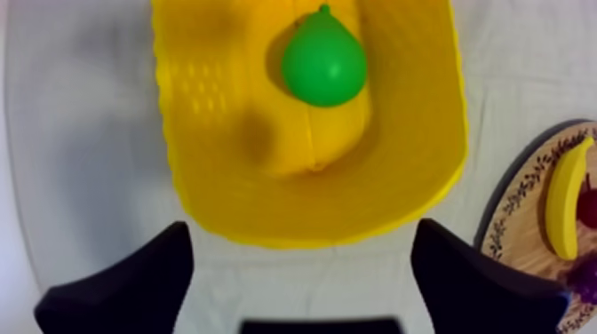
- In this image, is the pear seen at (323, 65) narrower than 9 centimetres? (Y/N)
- Y.
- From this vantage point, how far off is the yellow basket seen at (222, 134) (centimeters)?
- It's roughly 27.9 centimetres from the lens.
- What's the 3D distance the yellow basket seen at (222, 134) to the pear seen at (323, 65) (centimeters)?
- Estimated: 10.3 centimetres.
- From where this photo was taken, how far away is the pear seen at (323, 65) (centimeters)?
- Depth: 23.0 centimetres.
